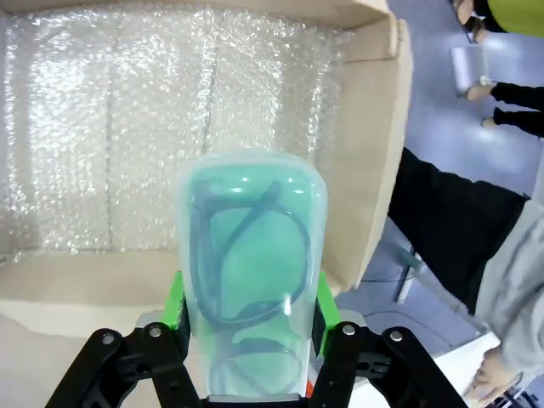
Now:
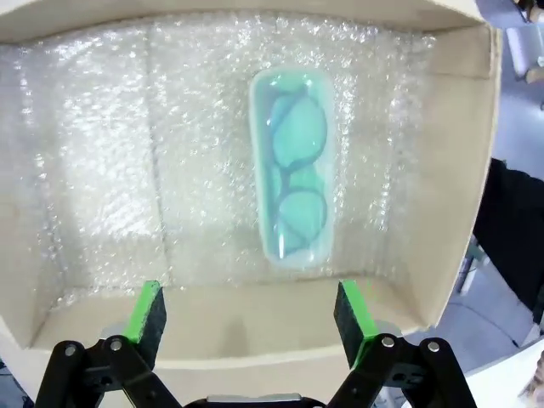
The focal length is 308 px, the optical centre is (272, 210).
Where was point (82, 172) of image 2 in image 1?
[45, 130]
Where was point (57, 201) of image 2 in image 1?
[19, 158]
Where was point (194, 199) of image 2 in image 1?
[139, 160]
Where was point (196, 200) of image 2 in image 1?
[141, 161]
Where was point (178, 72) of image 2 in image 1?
[138, 50]
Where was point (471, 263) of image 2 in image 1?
[407, 271]
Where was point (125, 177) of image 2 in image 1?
[81, 137]
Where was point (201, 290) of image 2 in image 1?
[140, 249]
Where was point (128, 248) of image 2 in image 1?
[77, 205]
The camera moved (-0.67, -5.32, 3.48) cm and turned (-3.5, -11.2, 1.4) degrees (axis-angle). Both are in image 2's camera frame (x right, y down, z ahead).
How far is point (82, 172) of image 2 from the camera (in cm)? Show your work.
Match in image 1: (45, 130)
Lens distortion: too large to triangulate
Depth by eye ≈ 22.8 cm
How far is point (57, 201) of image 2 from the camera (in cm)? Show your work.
Match in image 1: (19, 158)
Lens distortion: too large to triangulate
Depth by eye ≈ 23.2 cm
